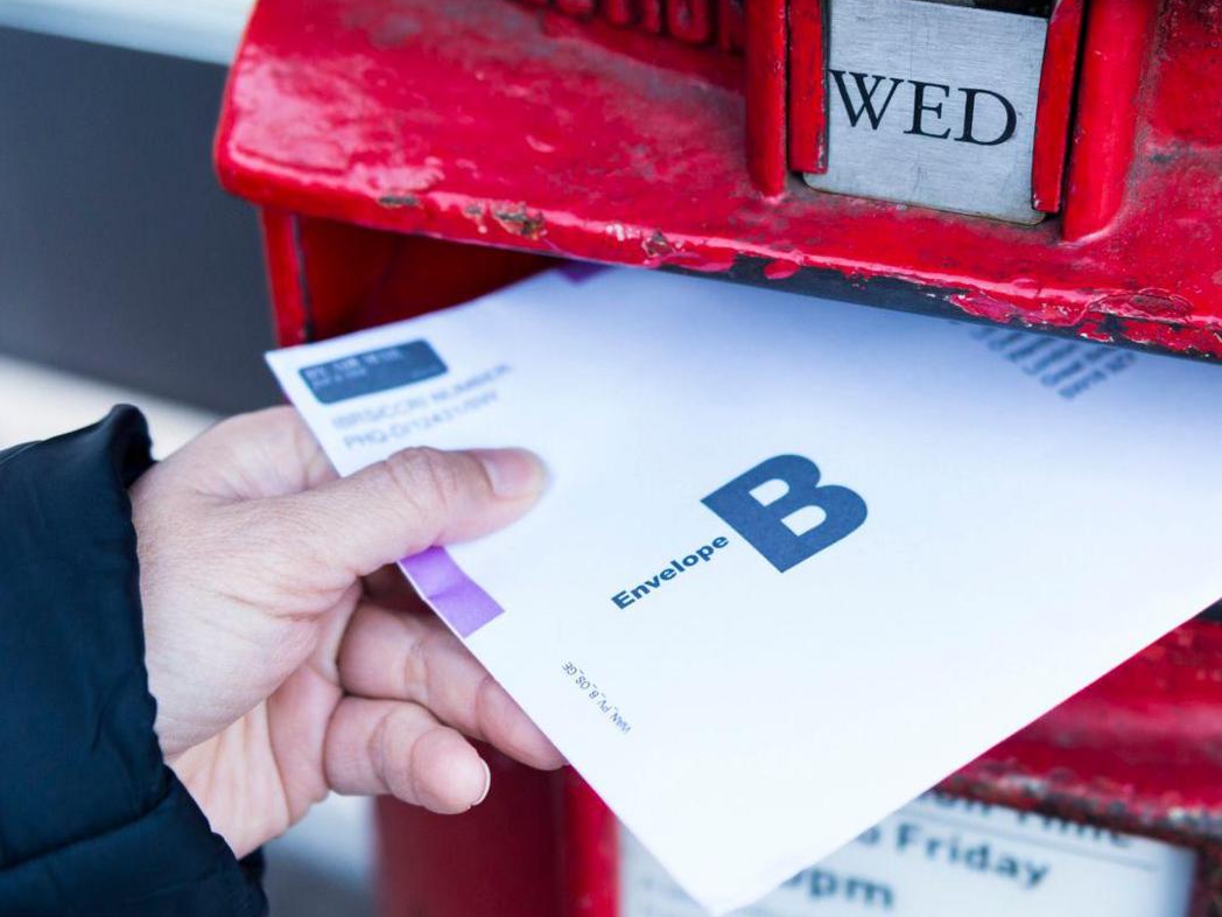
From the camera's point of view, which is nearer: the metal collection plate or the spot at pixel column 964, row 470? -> the metal collection plate
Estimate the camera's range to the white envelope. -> 46.5 centimetres
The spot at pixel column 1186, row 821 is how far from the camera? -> 47.6 centimetres
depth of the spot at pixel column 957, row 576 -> 45.4 centimetres
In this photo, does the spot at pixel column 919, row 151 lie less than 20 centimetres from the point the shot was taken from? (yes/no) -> no
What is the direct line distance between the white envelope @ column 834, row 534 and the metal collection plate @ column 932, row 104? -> 9.6 centimetres
